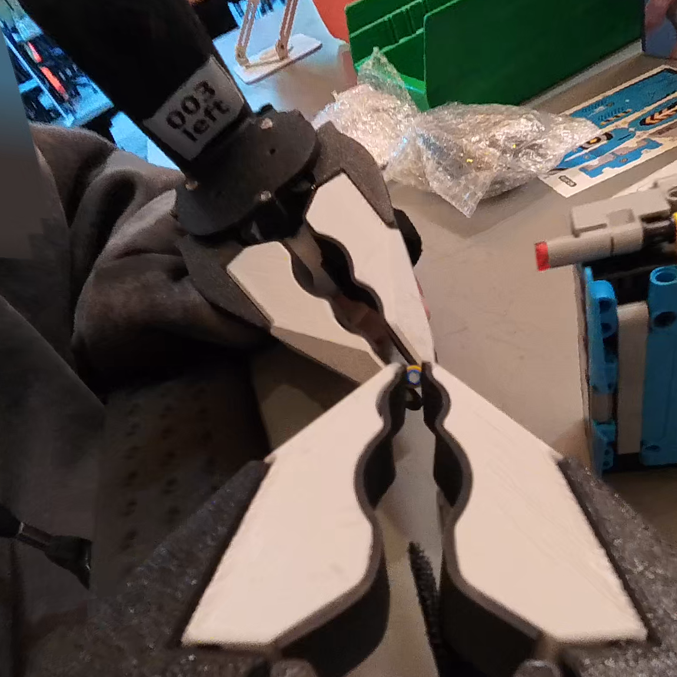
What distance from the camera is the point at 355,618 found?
6.4 centimetres

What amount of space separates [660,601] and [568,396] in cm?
17.9

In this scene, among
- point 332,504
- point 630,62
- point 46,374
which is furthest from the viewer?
point 630,62

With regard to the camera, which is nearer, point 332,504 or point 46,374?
point 332,504

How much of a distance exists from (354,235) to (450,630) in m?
0.153

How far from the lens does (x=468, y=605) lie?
6.2cm

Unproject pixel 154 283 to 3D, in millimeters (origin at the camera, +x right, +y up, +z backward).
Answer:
(-109, 29, -333)

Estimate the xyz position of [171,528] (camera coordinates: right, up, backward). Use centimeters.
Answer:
(-8.0, -9.6, -24.0)

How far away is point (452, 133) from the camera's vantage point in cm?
38.3

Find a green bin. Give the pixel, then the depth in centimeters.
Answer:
[497, 17], 44.2 centimeters

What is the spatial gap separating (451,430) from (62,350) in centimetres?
34.5

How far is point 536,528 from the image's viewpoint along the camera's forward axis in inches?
2.78

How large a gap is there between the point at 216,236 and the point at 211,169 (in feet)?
0.123

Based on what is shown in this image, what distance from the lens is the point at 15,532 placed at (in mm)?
252

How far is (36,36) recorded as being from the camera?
187.96 inches

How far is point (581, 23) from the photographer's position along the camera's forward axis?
1.535 ft

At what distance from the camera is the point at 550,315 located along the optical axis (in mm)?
265

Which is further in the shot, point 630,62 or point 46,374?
point 630,62
